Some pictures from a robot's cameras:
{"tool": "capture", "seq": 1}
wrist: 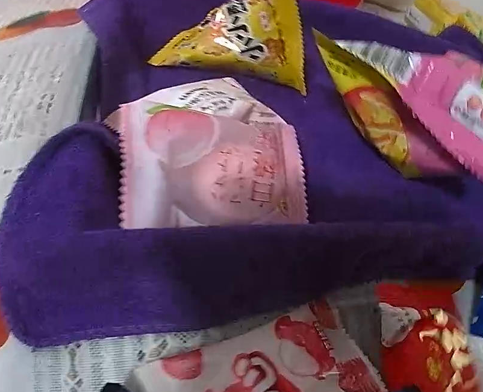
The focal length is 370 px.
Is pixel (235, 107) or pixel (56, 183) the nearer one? Pixel (56, 183).
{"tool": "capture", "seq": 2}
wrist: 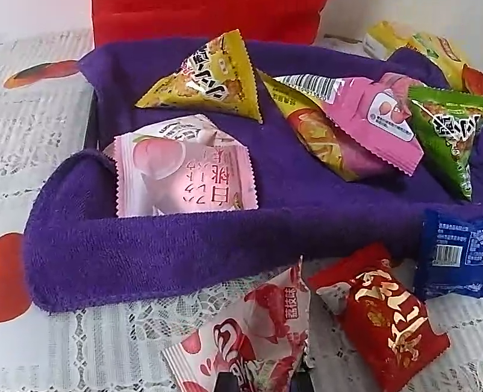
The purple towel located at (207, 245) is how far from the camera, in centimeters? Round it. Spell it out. Sixteen centimetres.
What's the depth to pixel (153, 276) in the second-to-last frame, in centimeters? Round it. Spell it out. Eleven centimetres.
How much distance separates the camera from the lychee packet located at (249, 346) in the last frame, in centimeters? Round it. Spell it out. Twelve centimetres.
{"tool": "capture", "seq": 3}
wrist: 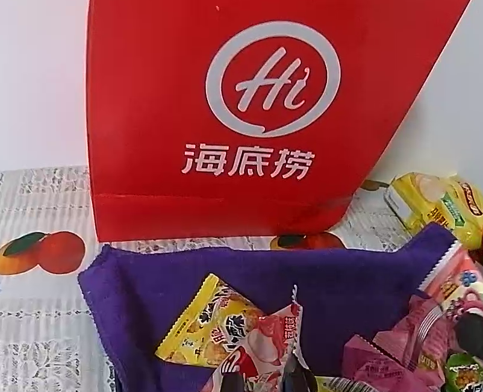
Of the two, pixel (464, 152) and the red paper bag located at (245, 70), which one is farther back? Pixel (464, 152).
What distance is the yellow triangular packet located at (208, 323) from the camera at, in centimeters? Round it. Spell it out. Twenty-two centimetres.
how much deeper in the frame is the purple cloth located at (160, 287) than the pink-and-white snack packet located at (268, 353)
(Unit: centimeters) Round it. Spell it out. Twelve centimetres.
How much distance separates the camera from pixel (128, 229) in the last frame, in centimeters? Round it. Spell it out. Twenty-nine centimetres.
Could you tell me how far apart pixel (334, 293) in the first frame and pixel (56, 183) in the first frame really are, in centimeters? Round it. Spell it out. Eleven centimetres.
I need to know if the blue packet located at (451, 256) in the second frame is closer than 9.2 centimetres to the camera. No.
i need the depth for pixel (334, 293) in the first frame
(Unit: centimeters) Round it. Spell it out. Fourteen centimetres.
